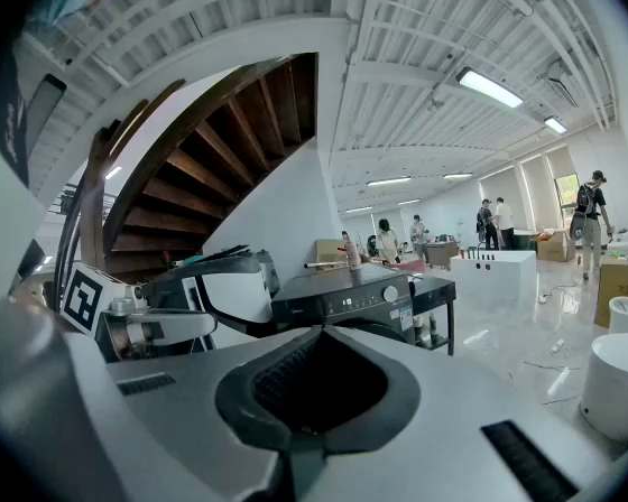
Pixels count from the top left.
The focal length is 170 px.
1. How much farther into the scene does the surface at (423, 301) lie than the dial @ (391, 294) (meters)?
about 0.4 metres
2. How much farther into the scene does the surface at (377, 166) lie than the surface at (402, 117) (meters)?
about 1.6 metres
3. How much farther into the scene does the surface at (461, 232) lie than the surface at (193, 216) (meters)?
about 2.2 metres
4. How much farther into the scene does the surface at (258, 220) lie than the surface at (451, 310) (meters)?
about 0.9 metres
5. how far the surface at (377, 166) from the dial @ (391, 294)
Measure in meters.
about 3.7 metres
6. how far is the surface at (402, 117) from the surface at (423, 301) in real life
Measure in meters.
about 2.5 metres
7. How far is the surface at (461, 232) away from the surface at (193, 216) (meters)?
about 6.0 metres
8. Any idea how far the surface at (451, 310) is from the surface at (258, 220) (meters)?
about 2.2 metres
